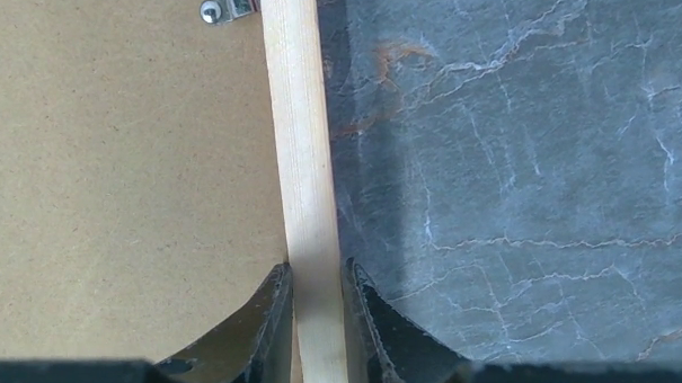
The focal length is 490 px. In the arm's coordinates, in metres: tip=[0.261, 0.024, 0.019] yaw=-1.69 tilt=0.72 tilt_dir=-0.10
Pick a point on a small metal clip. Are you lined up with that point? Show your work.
Small metal clip: at (232, 6)
Going straight down, the gripper lands at: (319, 273)
Offset right in the picture ≈ -0.026 m
Offset up in the picture ≈ 0.081 m
Picture right, in the arm's axes = (cos(yaw), sin(yaw)) = (cos(-1.69), sin(-1.69)) = (-0.119, -0.993)
Picture up, in the arm's axes = (-sin(yaw), cos(yaw)) = (0.993, -0.119)
Move = offset right × picture right + offset up × picture up = -0.026 × (-0.119, -0.993) + 0.081 × (0.993, -0.119) = (0.084, 0.016) m
Goal = tip + move = (0.261, 0.024) + (0.084, 0.016) = (0.345, 0.040) m
Length of the move = √(0.084² + 0.016²) = 0.086 m
Lined up (within 0.02 m)? 0.086 ≥ 0.02, so no
